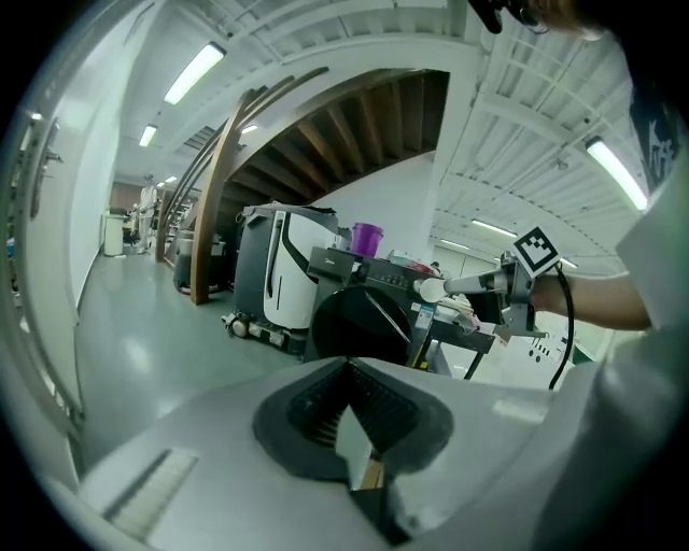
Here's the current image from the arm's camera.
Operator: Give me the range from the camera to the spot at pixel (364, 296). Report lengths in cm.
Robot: Approximately 73.0 cm
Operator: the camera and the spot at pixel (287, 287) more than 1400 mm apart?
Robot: No
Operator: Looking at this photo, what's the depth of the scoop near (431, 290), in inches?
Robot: Approximately 11.6 in
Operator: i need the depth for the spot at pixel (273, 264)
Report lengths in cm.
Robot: Approximately 102.2 cm
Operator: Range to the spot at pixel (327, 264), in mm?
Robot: Approximately 662 mm
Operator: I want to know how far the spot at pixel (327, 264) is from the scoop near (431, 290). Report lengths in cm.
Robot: Approximately 44.7 cm
